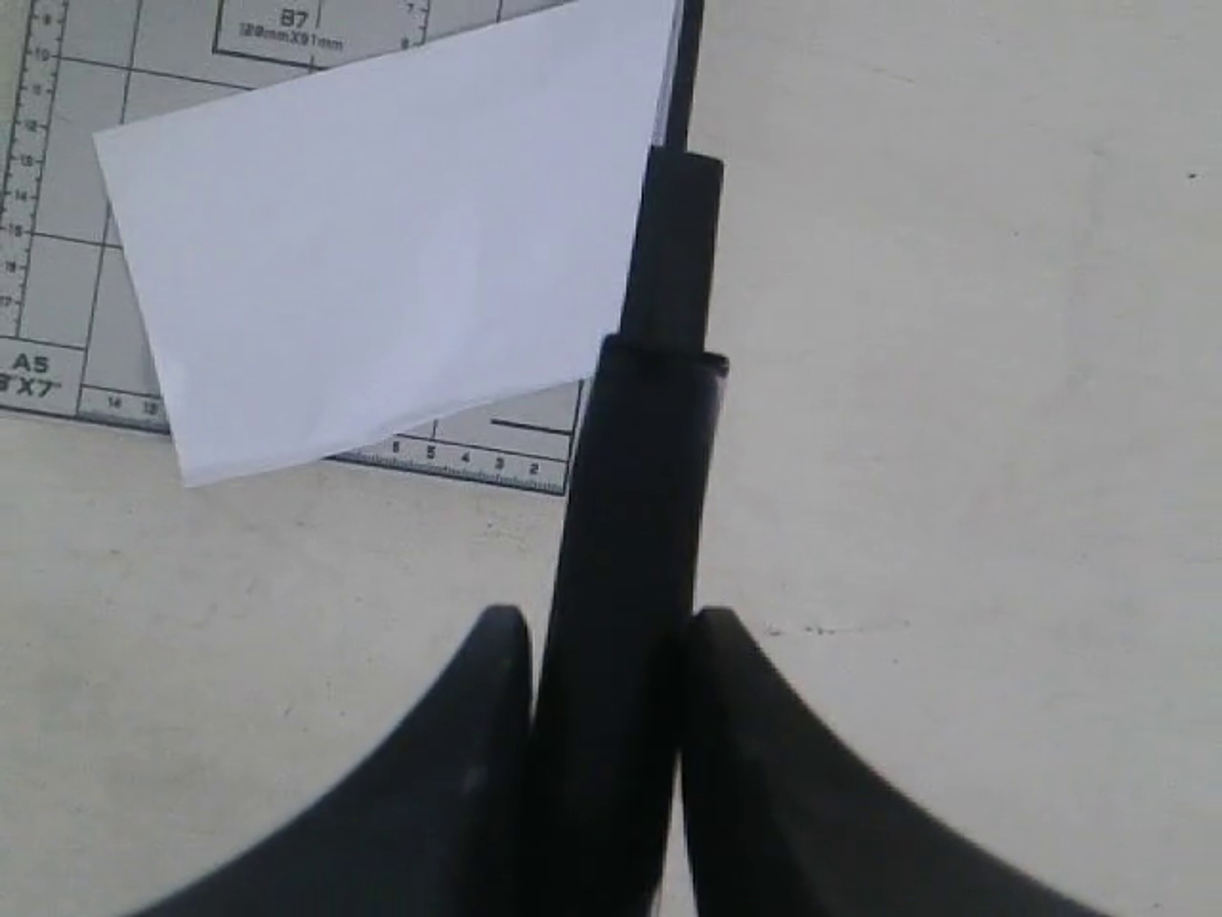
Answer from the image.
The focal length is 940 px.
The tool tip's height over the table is 7.5 inches.
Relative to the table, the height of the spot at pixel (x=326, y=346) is 1.5 inches.
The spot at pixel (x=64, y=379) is 1.4 inches above the table.
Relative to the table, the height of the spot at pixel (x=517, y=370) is 1.5 inches.
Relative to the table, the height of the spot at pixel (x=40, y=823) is 0.0 inches.
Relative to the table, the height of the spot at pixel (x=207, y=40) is 1.4 inches.
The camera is 12.3 inches above the table.
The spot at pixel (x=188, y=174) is 1.4 inches above the table.
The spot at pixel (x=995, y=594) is 0.0 inches above the table.
